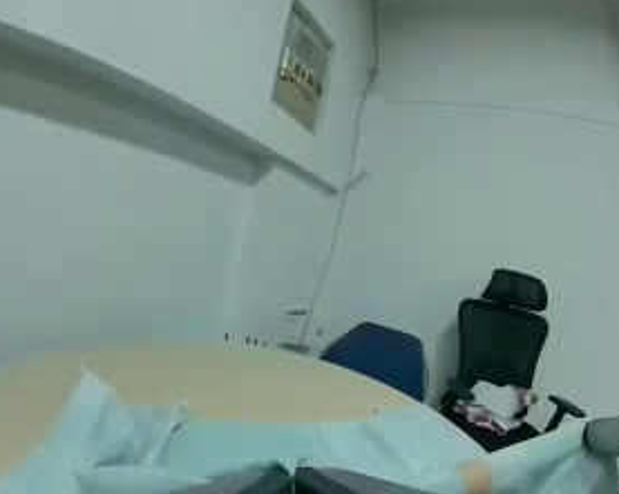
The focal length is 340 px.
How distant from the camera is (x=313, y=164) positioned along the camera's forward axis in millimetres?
1782

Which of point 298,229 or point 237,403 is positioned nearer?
point 237,403

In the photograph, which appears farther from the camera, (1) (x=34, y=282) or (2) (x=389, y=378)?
(2) (x=389, y=378)

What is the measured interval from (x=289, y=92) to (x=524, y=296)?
1490 millimetres

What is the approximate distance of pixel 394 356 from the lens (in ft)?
3.923

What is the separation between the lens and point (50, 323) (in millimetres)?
838

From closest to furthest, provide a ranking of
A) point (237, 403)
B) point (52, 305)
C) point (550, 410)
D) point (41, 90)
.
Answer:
point (237, 403) < point (41, 90) < point (52, 305) < point (550, 410)

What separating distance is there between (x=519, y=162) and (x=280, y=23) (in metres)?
1.393

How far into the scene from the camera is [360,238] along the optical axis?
2.087 meters

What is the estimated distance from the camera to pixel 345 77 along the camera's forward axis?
1925 mm

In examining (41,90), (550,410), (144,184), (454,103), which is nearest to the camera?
(41,90)

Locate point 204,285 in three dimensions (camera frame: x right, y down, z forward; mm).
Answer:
(-459, 159, 1426)

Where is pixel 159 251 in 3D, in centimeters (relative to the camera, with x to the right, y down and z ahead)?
(-55.6, 0.5, 119.3)

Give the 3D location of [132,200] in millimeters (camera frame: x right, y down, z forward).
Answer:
(-593, -175, 1069)

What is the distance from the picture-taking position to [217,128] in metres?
1.254

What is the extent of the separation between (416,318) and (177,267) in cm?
134.4

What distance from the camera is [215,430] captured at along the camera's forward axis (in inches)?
18.59

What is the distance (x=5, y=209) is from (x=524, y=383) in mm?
2187

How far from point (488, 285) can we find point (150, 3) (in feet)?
5.761

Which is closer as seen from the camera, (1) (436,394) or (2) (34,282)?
(2) (34,282)

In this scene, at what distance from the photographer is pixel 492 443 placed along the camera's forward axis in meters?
1.216

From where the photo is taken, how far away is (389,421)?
623mm

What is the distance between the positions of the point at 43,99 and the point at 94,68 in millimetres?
167
